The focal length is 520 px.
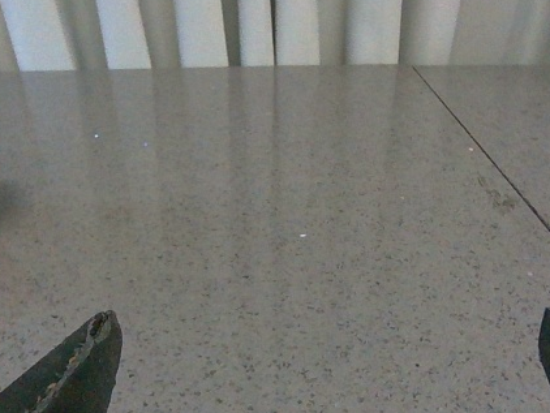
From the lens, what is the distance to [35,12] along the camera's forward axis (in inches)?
27.20

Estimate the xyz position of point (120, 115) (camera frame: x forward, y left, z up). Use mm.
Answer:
(567, 169, 100)

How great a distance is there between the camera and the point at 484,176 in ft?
1.399

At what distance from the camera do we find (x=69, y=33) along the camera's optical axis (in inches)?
28.28

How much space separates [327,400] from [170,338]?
0.089 metres

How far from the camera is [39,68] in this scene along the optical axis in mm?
732

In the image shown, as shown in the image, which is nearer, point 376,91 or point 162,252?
point 162,252

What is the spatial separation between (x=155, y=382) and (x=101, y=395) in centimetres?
16.7

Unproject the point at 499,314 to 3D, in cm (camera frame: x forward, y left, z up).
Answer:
(28.3, -12.3, -5.9)

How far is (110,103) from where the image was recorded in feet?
1.958

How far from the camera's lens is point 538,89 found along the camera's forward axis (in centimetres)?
61.8

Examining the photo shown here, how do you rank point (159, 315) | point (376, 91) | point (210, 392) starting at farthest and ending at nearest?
1. point (376, 91)
2. point (159, 315)
3. point (210, 392)

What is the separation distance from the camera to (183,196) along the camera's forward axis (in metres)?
0.405

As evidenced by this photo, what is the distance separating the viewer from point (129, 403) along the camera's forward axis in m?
0.237

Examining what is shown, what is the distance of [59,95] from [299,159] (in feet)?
1.125

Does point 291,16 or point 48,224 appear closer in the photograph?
point 48,224

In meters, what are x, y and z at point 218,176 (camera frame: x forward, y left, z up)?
(0.434, 0.047, 0.025)

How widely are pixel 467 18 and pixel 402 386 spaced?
61.5cm

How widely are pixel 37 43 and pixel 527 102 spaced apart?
25.09 inches

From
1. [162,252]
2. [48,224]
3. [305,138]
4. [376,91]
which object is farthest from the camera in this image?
[376,91]

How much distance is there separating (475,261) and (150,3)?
566mm

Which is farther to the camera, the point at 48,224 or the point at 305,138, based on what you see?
the point at 305,138

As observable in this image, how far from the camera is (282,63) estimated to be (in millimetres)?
719
